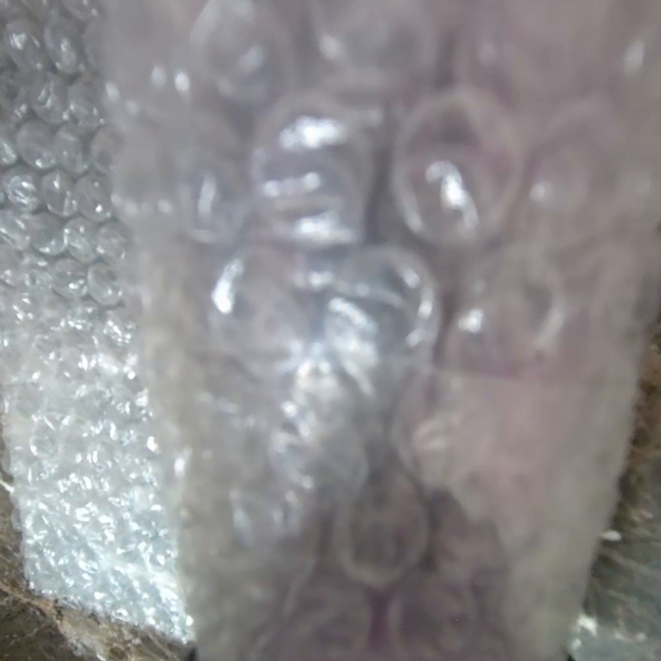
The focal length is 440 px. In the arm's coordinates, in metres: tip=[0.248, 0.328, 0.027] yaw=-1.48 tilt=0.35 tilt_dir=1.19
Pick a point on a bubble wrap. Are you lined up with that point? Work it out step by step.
Bubble wrap: pixel (18, 86)
Spot straight below the gripper: (400, 563)
Offset right in the image ≈ -0.097 m
Offset up in the image ≈ 0.105 m
Image right, in the arm's axes = (cos(yaw), sin(yaw)) = (cos(-1.48), sin(-1.48)) = (0.091, -0.996)
Image up, in the arm's axes = (-sin(yaw), cos(yaw)) = (0.996, 0.091)
Move = offset right · image right + offset up · image up = -0.097 · (0.091, -0.996) + 0.105 · (0.996, 0.091) = (0.096, 0.106) m
New position = tip + move = (0.248, 0.328) + (0.096, 0.106) = (0.344, 0.434) m
Distance to move = √(0.096² + 0.106²) = 0.143 m
Lined up (within 0.02 m)? 0.143 ≥ 0.02, so no
